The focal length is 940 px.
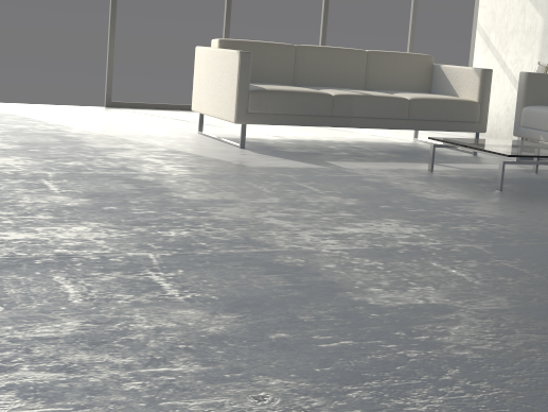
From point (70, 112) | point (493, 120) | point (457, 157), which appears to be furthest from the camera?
point (493, 120)

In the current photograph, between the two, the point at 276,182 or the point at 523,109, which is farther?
the point at 523,109

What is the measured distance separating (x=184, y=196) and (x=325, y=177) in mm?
1083

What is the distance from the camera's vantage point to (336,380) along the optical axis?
75.4 inches

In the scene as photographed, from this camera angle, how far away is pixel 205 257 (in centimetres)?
287

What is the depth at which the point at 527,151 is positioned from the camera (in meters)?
4.99

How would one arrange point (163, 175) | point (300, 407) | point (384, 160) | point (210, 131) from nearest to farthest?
point (300, 407)
point (163, 175)
point (384, 160)
point (210, 131)

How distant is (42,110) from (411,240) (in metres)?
4.51

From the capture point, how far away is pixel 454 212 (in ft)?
13.2

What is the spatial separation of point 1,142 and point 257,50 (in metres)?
1.91

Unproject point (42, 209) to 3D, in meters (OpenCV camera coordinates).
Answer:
(-0.83, 0.01, 3.41)

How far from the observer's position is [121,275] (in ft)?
8.51

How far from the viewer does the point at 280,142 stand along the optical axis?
6240 mm

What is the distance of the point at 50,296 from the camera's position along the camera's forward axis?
7.68ft

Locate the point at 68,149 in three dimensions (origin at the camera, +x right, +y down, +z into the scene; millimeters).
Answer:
(-1115, -309, 5100)

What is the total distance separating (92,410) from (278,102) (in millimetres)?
4205

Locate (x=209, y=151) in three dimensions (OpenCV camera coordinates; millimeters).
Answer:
(-377, -320, 5486)

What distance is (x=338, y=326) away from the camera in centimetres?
228

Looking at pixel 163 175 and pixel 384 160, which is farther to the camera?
pixel 384 160

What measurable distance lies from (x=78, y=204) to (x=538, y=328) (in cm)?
186

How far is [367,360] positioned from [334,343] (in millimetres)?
120

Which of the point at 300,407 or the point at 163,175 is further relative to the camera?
the point at 163,175

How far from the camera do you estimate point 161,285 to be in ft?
8.29
